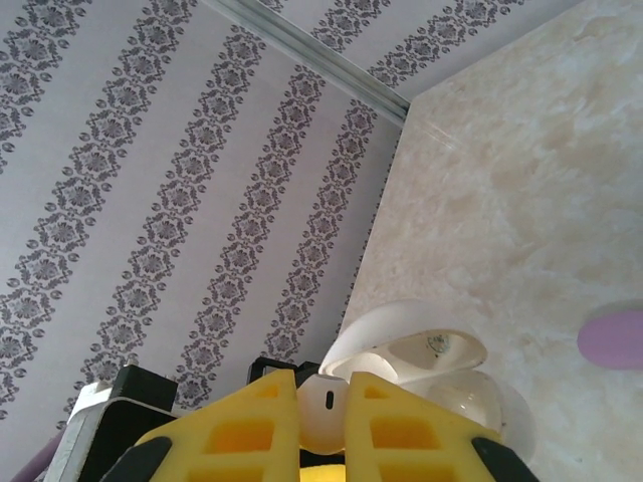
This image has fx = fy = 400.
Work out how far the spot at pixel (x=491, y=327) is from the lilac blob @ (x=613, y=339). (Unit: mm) 139 mm
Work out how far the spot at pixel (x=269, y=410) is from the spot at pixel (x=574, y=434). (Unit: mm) 361 mm
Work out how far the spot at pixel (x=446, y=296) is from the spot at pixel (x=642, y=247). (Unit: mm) 223 mm
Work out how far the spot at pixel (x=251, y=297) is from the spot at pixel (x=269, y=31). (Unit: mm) 499 mm
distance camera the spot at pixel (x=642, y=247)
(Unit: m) 0.34 m
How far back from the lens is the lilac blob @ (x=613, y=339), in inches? 12 in
